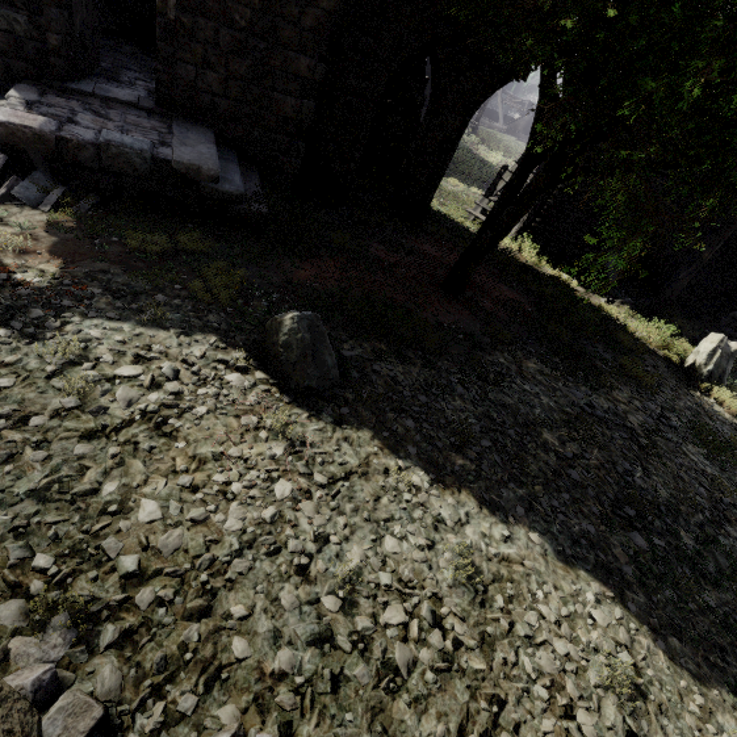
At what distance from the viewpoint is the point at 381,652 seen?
3.39 m

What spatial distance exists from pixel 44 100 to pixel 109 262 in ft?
13.3

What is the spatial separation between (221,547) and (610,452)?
6519 mm

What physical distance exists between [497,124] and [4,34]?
4985cm

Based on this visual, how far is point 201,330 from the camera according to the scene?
5.63 metres

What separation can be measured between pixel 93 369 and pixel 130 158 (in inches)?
189

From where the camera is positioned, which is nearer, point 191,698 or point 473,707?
point 191,698

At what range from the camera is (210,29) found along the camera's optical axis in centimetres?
810

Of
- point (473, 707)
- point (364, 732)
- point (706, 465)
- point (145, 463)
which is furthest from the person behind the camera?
point (706, 465)

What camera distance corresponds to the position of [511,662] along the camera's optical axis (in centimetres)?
377

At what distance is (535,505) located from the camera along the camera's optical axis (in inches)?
218

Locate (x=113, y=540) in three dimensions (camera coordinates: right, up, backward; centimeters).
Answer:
(-199, -134, -320)

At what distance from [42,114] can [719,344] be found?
16094 millimetres

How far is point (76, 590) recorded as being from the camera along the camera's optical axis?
2.90 meters

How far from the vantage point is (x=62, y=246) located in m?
5.95

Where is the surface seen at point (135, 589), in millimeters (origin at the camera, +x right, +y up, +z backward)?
(-1732, -1638, -3052)

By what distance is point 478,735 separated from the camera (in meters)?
3.25

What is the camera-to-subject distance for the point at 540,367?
877 cm

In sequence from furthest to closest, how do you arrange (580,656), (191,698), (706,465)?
(706,465) → (580,656) → (191,698)

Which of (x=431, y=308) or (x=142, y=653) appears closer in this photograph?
(x=142, y=653)

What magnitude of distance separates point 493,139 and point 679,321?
2556 cm

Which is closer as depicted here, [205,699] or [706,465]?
[205,699]

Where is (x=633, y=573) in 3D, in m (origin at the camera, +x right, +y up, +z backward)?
(3.17, -2.46, -5.21)
